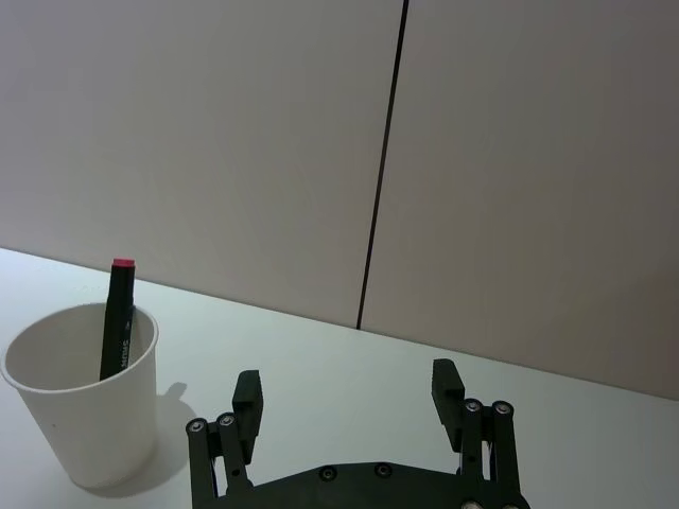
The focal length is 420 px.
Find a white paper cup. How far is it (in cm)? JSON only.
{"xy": [98, 424], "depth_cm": 26.2}
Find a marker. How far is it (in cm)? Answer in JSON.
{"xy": [121, 286], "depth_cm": 30.1}
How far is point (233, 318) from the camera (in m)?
0.497
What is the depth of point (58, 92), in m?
0.448
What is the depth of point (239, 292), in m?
0.517
